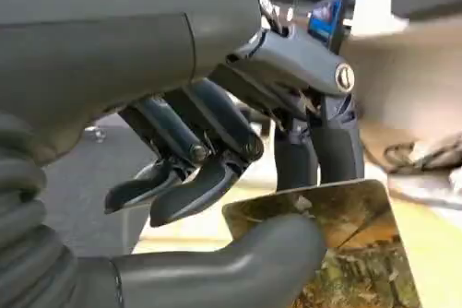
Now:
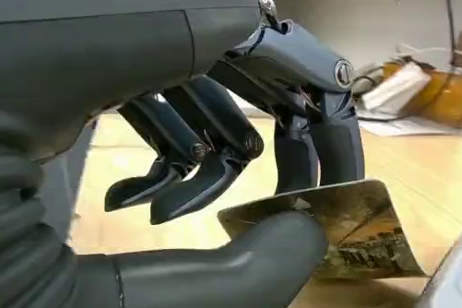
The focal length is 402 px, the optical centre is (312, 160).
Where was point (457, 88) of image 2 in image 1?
out of view
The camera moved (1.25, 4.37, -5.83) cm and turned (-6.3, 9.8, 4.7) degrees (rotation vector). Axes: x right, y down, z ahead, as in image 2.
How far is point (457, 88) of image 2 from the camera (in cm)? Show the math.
In image 1: out of view, so can't triangulate
Depth ≈ 52.5 cm
